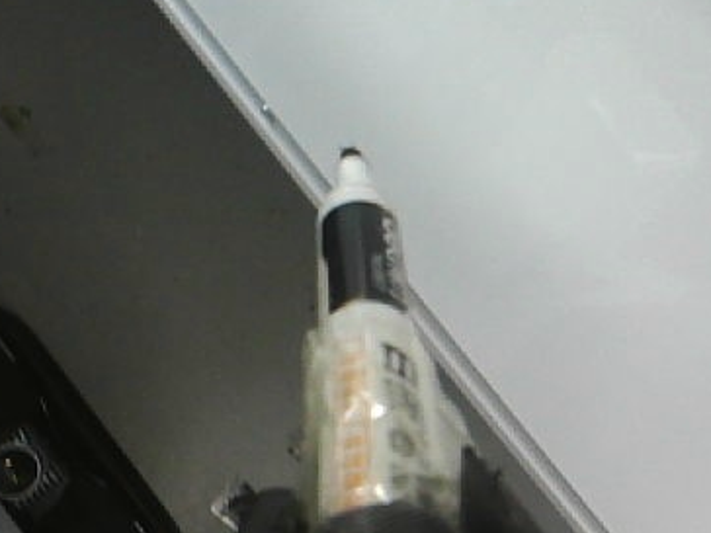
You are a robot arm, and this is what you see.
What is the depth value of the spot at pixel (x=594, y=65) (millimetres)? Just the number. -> 345
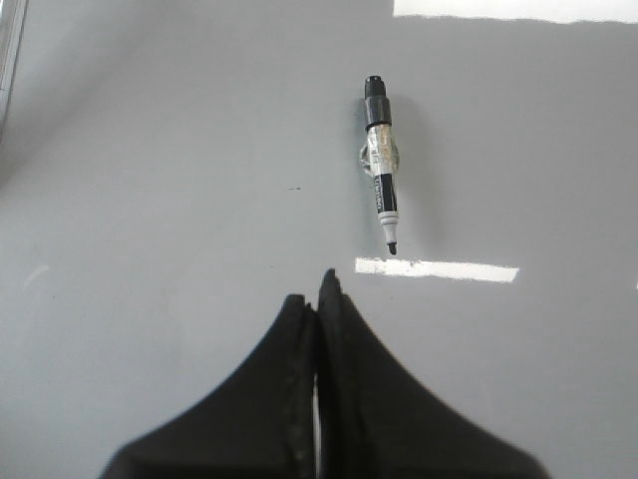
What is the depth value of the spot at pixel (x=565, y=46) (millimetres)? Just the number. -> 390
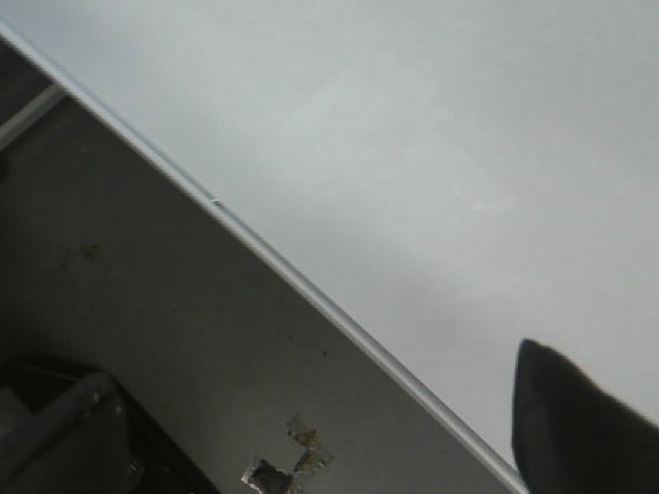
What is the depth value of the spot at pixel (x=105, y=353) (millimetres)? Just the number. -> 1077
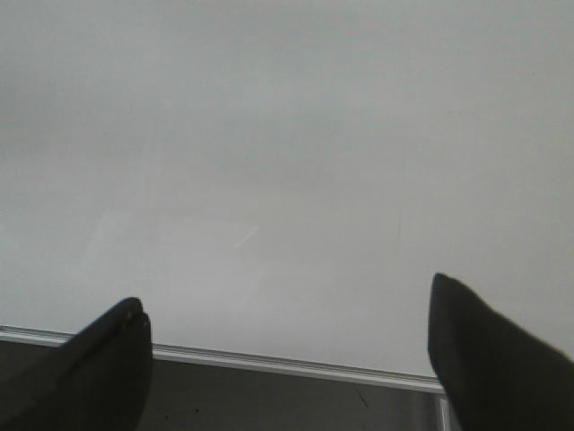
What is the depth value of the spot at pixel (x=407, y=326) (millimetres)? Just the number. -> 390
